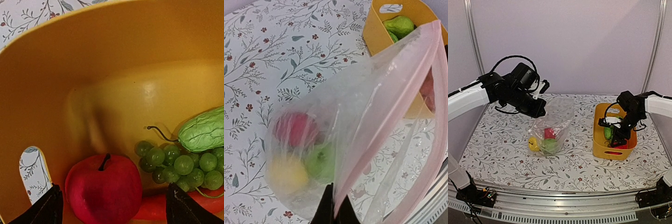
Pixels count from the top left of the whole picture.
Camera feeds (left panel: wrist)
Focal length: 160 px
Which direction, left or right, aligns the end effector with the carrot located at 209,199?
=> right
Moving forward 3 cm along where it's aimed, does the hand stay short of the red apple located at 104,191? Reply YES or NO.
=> NO
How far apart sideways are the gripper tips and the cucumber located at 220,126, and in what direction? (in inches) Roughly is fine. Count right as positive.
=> +4
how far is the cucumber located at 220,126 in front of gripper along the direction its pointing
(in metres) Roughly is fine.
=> 0.04
